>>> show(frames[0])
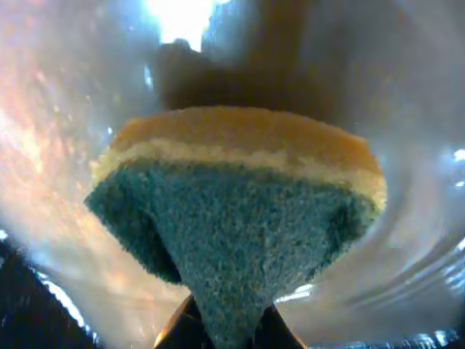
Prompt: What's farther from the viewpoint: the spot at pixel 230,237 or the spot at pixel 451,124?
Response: The spot at pixel 451,124

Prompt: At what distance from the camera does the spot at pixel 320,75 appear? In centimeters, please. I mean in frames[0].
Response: 8.5 cm

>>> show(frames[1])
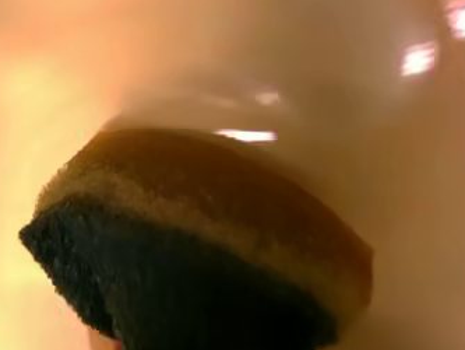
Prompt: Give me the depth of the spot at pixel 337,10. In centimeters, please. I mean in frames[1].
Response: 7.8 cm

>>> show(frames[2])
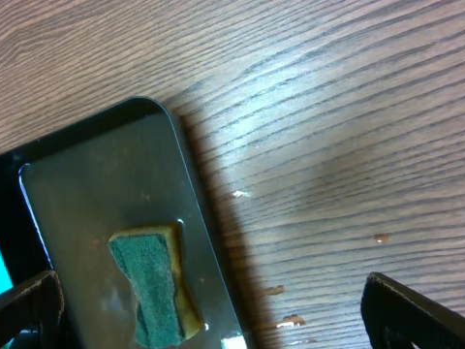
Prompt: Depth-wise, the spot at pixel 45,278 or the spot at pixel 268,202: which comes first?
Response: The spot at pixel 45,278

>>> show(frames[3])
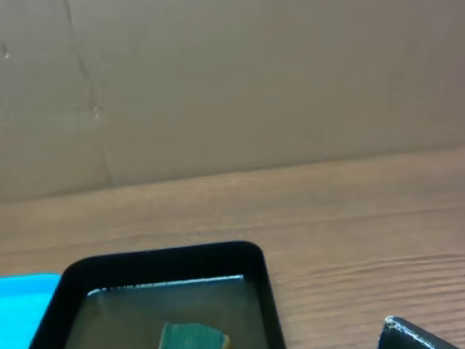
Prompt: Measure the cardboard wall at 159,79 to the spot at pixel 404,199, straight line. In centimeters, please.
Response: 35.6 cm

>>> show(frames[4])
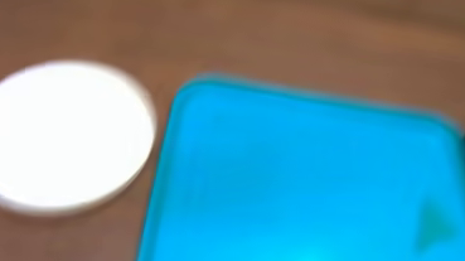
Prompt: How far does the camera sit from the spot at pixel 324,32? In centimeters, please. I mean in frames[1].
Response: 7.9 cm

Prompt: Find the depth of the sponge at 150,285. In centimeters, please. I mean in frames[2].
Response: 24.2 cm

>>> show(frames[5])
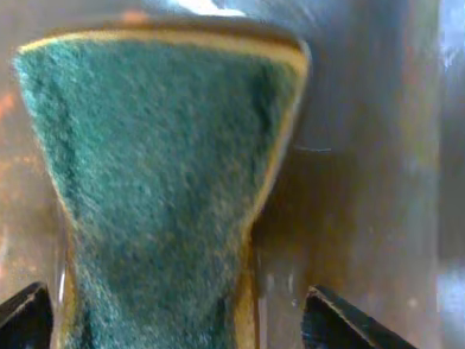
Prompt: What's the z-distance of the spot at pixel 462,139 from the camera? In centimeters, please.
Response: 9.8 cm

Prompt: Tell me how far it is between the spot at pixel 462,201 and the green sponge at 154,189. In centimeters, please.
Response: 7.5 cm

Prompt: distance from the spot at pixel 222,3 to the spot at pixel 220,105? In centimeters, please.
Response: 2.2 cm

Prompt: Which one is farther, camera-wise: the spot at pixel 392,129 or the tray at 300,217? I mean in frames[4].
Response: The spot at pixel 392,129

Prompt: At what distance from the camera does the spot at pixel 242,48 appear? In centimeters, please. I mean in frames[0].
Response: 8.2 cm

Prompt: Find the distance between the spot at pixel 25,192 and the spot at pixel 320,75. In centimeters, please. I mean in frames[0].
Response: 10.9 cm

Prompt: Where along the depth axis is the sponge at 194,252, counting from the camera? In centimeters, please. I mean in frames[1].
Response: 7.3 cm

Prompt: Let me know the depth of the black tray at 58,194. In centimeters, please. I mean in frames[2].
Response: 27.4 cm

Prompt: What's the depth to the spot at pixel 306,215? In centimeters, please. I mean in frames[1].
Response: 8.3 cm

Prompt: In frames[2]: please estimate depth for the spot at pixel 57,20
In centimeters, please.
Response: 25.0 cm

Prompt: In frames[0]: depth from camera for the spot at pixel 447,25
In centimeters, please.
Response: 7.7 cm

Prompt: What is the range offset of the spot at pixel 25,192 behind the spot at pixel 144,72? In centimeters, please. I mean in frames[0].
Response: 2.7 cm

